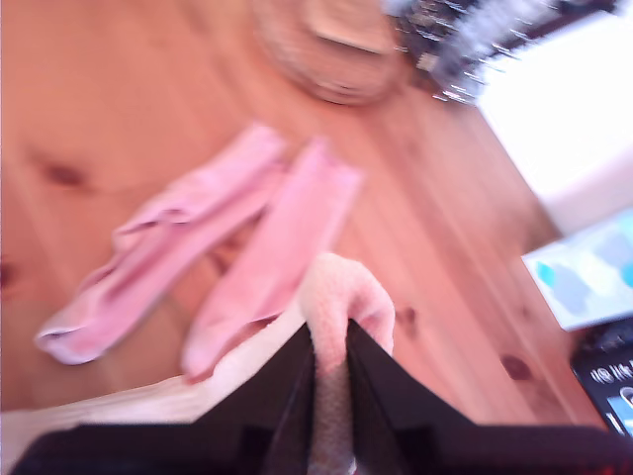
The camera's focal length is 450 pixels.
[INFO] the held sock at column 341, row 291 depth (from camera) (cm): 12.8
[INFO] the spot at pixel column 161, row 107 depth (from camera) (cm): 40.1
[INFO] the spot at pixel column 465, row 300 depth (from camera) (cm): 48.5
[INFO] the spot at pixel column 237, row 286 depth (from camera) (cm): 35.5
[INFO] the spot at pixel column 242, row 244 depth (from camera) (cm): 38.5
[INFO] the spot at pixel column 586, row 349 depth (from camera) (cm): 52.6
